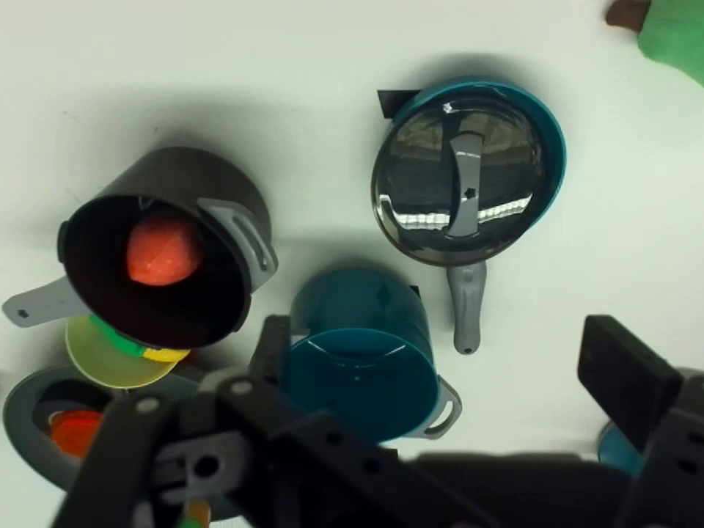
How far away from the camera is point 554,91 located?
0.329 m

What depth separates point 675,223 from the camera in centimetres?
38.2

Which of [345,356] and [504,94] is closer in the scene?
[504,94]

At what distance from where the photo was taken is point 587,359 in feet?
0.522

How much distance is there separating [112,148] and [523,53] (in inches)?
10.52

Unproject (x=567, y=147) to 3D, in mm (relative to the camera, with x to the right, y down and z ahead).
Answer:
(137, -75, 350)

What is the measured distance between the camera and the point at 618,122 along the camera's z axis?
340 mm

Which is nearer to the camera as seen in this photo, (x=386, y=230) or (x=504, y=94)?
(x=504, y=94)

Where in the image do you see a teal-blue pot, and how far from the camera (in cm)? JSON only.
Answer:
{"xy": [363, 308], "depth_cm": 36.9}

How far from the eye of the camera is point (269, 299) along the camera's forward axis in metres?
0.431

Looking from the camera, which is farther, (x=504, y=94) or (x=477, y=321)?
(x=477, y=321)

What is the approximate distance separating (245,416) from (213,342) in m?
0.240

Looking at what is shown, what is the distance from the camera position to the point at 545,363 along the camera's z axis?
0.465m

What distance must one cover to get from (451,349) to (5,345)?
1.292 feet

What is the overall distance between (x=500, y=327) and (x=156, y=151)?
0.293 metres

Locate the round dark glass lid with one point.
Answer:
(422, 165)

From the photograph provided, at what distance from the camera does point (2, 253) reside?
0.409 meters

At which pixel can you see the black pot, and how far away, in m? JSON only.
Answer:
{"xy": [187, 172], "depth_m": 0.314}

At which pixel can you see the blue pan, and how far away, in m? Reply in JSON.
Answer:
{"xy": [556, 149], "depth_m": 0.325}

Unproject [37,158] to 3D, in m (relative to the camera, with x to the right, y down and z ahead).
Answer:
(-0.217, -0.073, 0.362)

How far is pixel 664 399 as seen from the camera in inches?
4.85
